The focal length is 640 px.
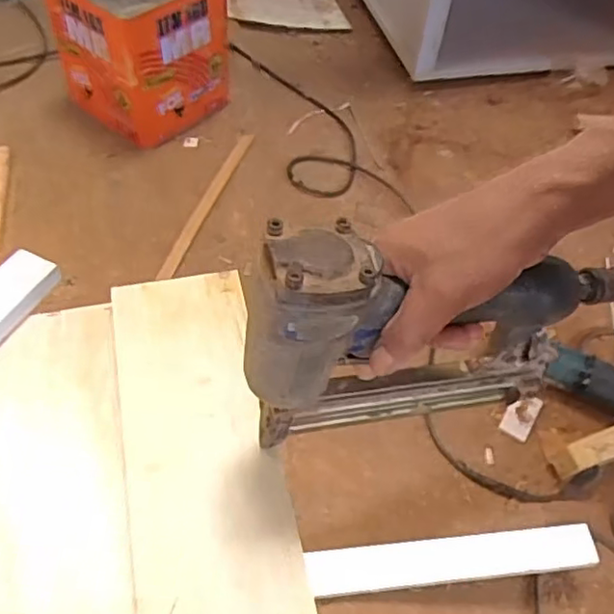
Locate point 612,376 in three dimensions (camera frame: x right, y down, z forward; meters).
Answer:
(0.450, 0.102, 0.934)

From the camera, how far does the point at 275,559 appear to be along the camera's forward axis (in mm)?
379

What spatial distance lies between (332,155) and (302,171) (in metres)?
0.087

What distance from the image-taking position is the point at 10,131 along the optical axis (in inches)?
45.40

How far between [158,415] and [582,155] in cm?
30.7

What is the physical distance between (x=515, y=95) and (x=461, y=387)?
119.6 centimetres

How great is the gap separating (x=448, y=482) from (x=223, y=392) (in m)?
0.516

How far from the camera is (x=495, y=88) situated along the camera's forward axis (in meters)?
1.452

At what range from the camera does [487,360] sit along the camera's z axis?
0.425m

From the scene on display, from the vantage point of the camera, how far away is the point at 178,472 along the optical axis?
0.412 metres

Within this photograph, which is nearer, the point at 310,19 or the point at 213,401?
the point at 213,401

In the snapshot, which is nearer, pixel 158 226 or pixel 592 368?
pixel 592 368

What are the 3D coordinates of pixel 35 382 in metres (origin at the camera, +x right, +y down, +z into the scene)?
(-0.192, 0.053, 0.457)

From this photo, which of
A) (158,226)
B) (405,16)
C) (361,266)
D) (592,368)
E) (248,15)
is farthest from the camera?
(405,16)

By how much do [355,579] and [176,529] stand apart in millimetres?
413

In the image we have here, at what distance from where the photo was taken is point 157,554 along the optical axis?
38.0 cm

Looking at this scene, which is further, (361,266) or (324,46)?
(324,46)

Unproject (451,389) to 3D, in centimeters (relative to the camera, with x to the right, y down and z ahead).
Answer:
(9.8, 5.6, 43.1)

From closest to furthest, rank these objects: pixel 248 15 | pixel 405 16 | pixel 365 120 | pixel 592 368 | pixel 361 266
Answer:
pixel 361 266
pixel 592 368
pixel 365 120
pixel 248 15
pixel 405 16

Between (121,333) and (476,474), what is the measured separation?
1.942ft

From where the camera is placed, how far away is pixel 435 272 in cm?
31.7

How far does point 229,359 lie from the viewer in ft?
1.526

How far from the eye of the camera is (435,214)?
0.329m
